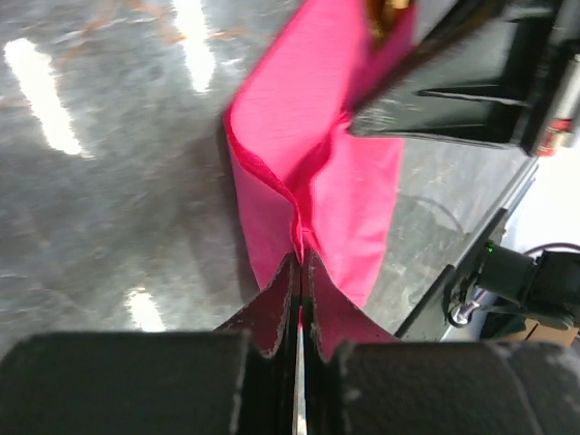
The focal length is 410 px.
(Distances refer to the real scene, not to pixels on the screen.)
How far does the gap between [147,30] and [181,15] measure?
1.3 cm

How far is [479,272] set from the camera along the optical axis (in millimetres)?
513

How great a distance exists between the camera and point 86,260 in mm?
127

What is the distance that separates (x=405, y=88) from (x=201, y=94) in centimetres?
9.6

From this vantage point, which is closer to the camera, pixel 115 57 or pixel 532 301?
pixel 115 57

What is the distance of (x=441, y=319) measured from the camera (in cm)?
49.6

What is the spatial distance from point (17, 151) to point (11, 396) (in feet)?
0.298

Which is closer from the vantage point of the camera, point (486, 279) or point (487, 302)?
point (486, 279)

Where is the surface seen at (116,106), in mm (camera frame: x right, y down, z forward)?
(-50, -32, 118)

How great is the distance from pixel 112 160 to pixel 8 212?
0.098 feet

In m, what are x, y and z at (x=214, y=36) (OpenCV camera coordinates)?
(-0.025, -0.060, 0.135)

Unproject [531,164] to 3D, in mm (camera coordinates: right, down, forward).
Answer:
(411, -91, 667)

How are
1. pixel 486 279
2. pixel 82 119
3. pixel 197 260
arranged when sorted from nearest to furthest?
pixel 82 119 → pixel 197 260 → pixel 486 279

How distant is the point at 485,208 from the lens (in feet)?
1.675

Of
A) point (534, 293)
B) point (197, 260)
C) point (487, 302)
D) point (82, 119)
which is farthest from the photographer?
point (487, 302)

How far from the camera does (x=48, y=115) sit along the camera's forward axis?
106 millimetres

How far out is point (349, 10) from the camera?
6.91 inches

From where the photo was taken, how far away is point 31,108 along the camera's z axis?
0.338ft

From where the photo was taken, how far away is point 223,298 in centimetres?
18.1

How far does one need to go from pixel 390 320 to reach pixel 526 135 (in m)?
0.223

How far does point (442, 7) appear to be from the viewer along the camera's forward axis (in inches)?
9.80

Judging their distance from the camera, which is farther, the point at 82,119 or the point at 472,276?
the point at 472,276
